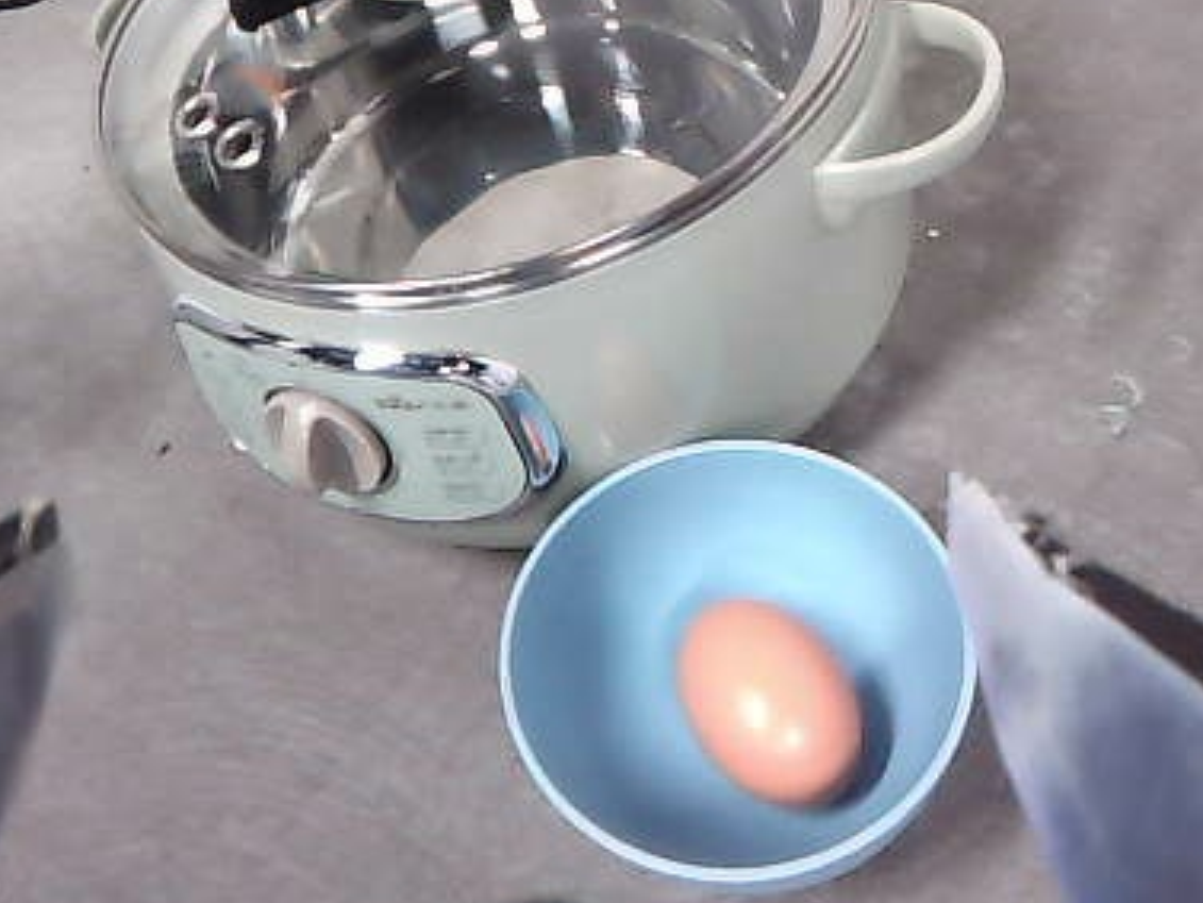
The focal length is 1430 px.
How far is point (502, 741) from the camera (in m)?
0.420
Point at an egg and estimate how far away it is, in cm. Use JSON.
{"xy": [767, 697], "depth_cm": 36.8}
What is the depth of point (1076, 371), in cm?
45.6
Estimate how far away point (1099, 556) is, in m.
0.415
